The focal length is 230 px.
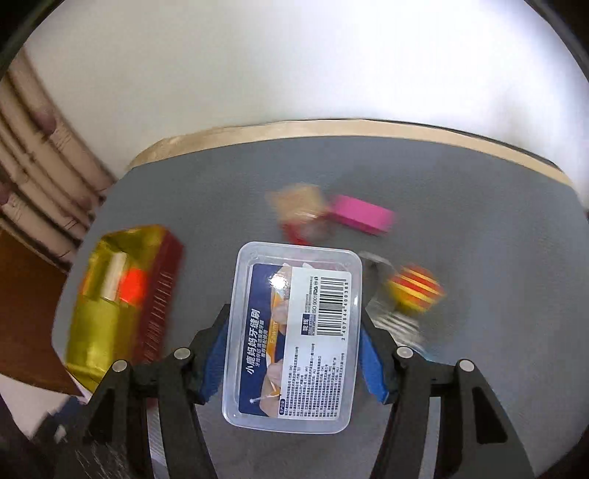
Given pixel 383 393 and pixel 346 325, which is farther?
pixel 346 325

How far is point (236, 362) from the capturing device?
94 millimetres

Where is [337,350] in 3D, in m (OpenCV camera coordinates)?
(0.022, 0.043, 0.093)

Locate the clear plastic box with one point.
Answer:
(295, 332)

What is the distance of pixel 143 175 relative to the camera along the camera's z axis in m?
0.474

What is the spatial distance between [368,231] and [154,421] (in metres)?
0.327

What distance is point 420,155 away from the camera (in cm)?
29.1

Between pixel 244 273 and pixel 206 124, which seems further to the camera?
pixel 206 124

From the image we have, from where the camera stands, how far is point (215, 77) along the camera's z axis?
33.7 centimetres

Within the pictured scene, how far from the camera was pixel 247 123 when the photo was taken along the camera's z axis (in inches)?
17.22

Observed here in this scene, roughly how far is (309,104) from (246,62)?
0.497 ft

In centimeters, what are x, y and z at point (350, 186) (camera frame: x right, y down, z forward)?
(8.1, -8.7, 27.7)

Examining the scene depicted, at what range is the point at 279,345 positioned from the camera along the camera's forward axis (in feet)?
0.308

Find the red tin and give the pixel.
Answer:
(122,295)

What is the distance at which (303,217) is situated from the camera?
22.3cm

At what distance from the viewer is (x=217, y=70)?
320mm

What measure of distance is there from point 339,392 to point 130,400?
8.6 cm

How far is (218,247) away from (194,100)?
378mm

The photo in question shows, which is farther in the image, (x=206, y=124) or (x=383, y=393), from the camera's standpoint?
(x=206, y=124)
